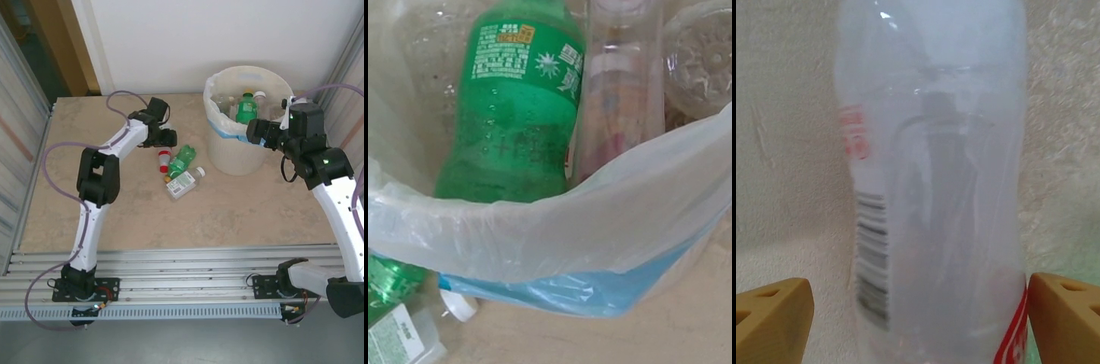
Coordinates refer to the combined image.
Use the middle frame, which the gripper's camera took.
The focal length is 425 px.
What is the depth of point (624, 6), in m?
0.217
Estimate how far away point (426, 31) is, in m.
0.285
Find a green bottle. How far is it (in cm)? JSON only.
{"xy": [508, 96], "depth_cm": 18.8}
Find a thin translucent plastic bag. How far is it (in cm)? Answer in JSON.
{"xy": [566, 225], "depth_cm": 14.1}
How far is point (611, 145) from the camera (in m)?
0.186
